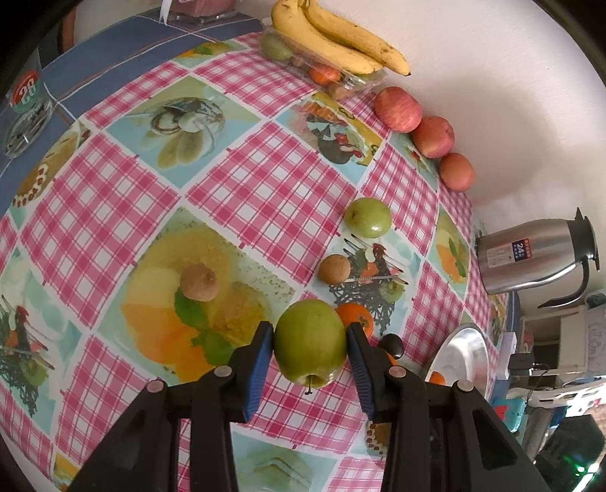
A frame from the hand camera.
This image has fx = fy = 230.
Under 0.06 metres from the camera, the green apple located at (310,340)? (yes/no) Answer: no
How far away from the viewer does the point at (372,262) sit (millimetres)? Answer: 232 millimetres
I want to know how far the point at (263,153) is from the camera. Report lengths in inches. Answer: 7.8 inches
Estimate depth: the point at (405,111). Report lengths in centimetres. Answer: 26.6 centimetres
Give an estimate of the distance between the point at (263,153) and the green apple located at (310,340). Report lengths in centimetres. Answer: 17.6 centimetres
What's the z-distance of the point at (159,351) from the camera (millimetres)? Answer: 131 millimetres
